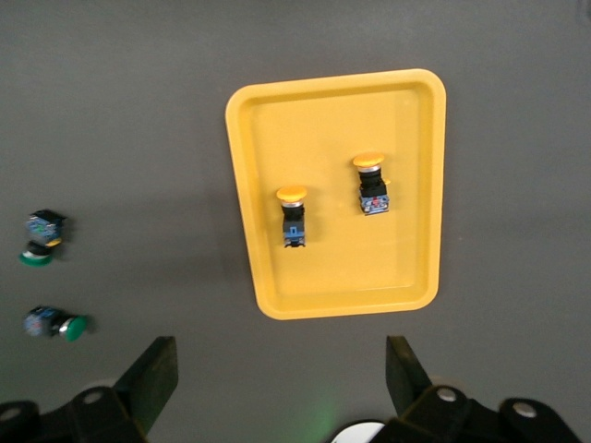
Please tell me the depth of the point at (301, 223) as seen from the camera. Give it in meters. Maybe 0.48 m.
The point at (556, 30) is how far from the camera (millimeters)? 420 mm.
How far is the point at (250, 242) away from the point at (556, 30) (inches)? Straight line: 18 in.
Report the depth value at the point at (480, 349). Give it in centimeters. 59 cm from the camera.
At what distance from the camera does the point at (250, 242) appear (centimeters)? Somewhere near 50 cm.
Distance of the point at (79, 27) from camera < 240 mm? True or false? false
